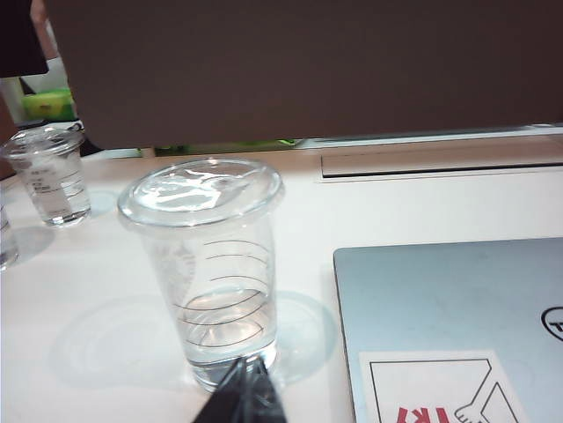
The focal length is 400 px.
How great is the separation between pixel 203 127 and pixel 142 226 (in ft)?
1.697

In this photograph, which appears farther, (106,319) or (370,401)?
(106,319)

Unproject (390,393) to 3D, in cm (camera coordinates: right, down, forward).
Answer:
(6.1, 10.8, 24.1)

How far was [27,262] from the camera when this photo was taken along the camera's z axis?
438mm

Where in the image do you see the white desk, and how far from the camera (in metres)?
(106, 327), 0.340 metres

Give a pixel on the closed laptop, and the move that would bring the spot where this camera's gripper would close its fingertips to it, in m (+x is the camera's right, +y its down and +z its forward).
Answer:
(457, 317), offset (0.133, 0.039, 0.198)

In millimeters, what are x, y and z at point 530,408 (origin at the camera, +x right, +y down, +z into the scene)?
(137, 111, 227)

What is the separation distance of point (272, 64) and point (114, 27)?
24.0cm

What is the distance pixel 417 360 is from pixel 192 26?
553 mm

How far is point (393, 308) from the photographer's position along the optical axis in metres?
0.305

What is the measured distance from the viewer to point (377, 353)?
268 mm

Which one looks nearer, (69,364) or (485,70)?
(69,364)

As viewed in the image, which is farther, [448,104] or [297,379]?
[448,104]

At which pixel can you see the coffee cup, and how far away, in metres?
(205, 265), 0.204 metres

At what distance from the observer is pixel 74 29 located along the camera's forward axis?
60.2 cm

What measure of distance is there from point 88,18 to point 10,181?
0.295 meters

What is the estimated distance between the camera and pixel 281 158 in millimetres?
684

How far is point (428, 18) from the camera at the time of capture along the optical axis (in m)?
0.589

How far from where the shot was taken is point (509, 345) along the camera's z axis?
0.880ft

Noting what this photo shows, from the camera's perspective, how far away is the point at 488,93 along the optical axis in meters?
0.647
